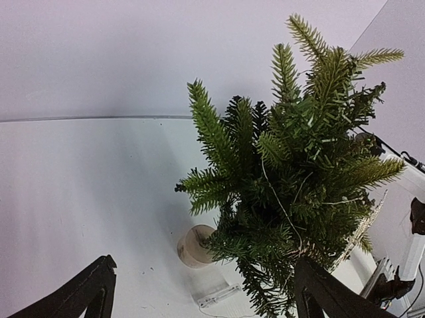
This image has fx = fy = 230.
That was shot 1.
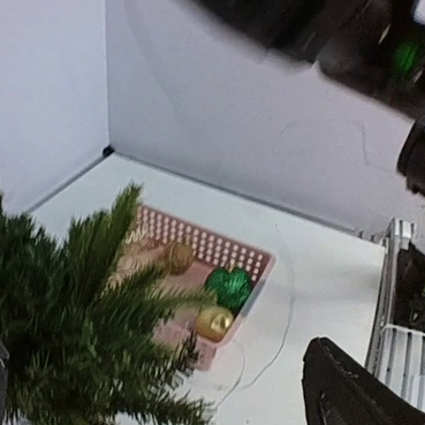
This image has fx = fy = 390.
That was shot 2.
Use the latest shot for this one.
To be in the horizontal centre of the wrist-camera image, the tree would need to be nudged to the right.
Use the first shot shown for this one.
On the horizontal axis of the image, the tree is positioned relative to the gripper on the right.
